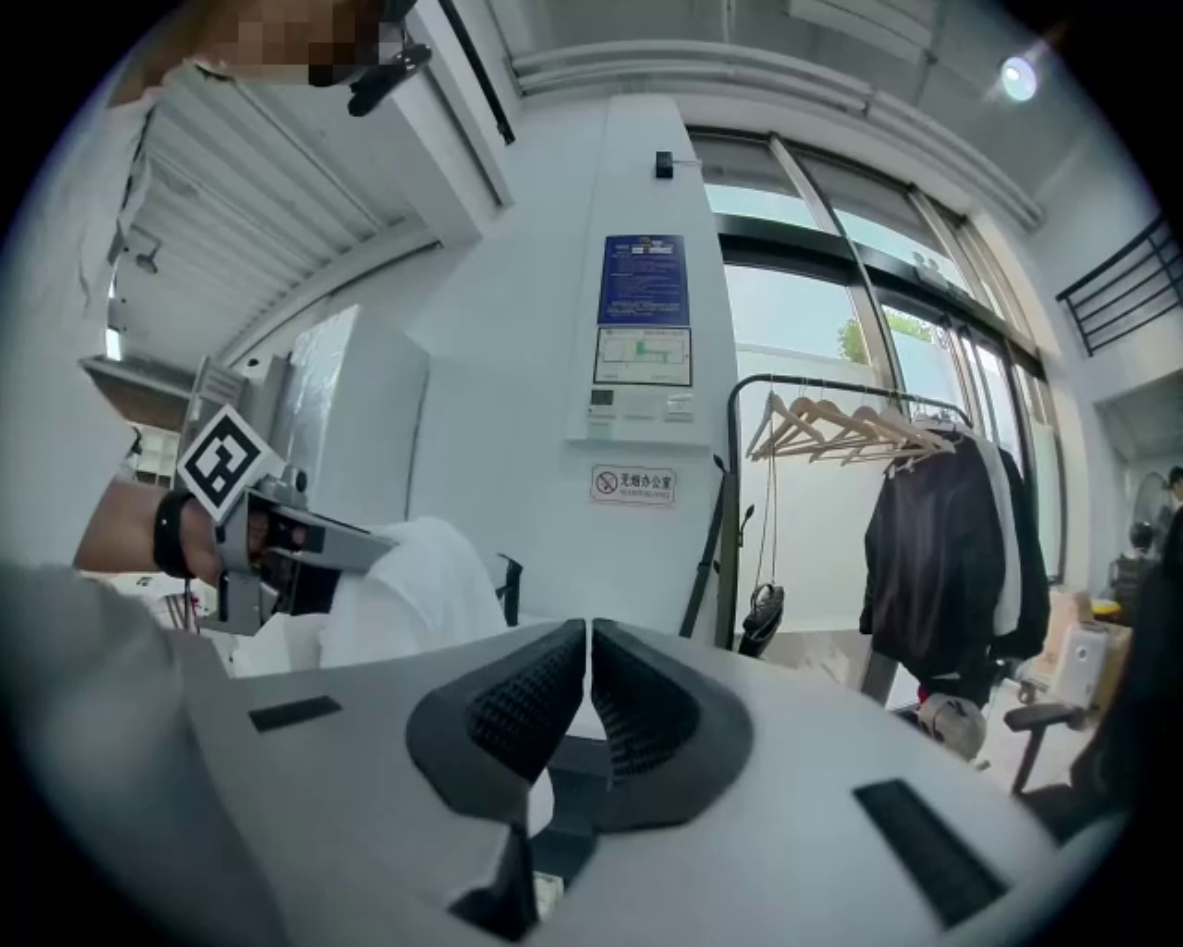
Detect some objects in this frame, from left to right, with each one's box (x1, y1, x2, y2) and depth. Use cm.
1. no smoking sign: [590, 466, 677, 507]; 82.8 cm
2. blue wall poster: [597, 235, 689, 327]; 85.9 cm
3. wooden clothes hanger: [747, 392, 824, 461]; 66.2 cm

